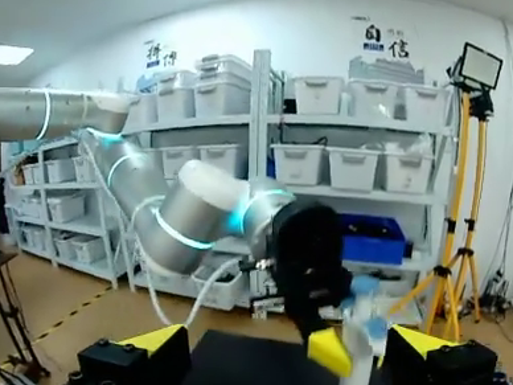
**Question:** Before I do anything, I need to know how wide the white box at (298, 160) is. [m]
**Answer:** About 0.26 m.

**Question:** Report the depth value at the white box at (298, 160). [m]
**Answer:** About 1.54 m.

